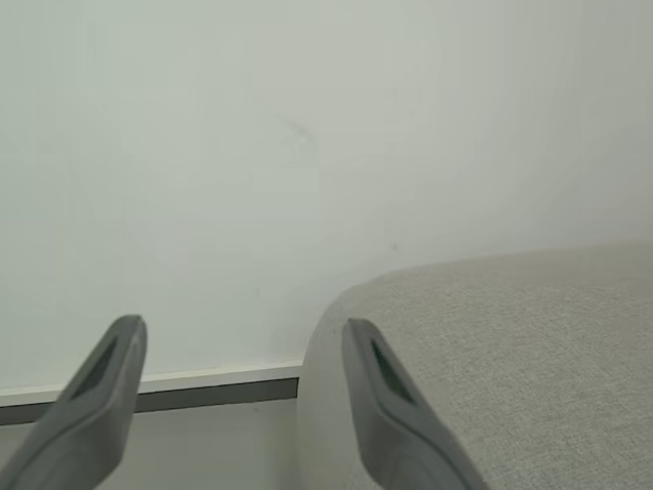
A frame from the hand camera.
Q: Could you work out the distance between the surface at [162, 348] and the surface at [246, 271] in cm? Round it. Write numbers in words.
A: Eighteen centimetres.
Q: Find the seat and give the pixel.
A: [623, 383]
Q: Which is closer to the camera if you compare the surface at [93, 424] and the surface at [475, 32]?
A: The surface at [93, 424].
